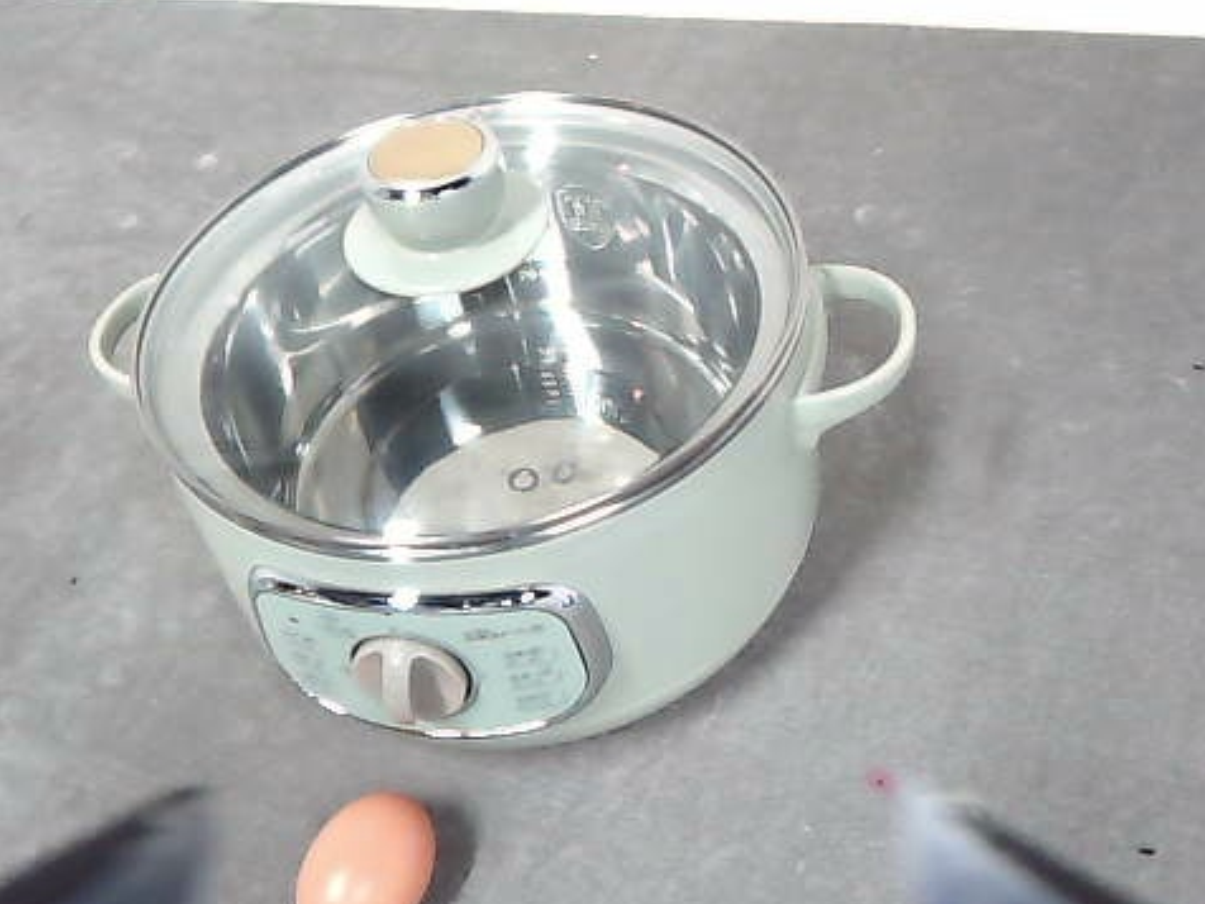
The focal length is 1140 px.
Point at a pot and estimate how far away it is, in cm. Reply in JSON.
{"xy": [515, 586], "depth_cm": 34.5}
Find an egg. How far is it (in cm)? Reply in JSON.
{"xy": [365, 872], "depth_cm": 38.6}
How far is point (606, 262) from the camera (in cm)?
47.2
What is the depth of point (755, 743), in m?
0.433
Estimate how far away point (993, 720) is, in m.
0.424
